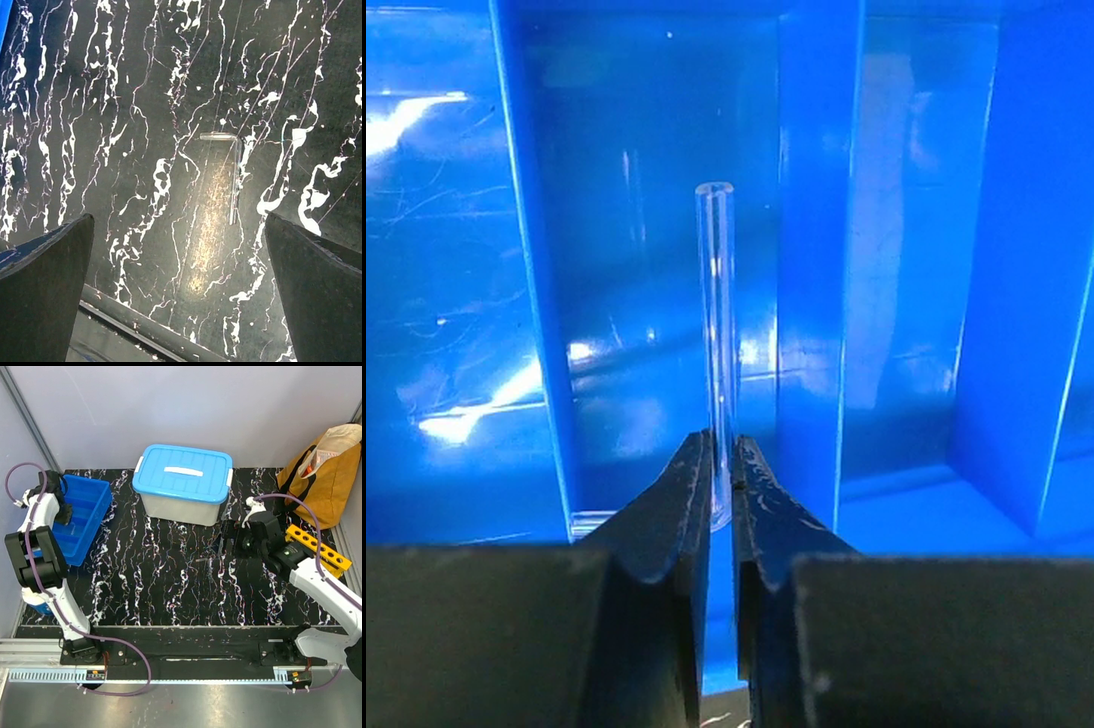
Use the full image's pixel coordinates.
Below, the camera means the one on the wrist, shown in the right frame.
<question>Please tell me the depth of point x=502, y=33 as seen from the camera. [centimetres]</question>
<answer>13.7</answer>
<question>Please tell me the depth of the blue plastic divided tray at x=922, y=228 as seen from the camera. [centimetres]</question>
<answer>22.6</answer>
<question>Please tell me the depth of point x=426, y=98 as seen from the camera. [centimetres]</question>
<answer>17.1</answer>
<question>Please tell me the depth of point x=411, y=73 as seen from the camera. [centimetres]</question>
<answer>16.8</answer>
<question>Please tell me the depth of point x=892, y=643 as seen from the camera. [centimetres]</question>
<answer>3.0</answer>
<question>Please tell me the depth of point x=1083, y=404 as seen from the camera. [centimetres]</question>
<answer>27.4</answer>
